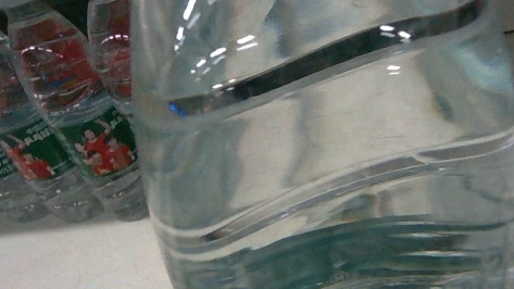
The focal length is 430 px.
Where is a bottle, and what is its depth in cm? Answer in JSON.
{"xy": [61, 83], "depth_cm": 33.2}
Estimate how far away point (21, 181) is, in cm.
42.3
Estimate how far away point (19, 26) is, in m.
0.317
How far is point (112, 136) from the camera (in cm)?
36.2
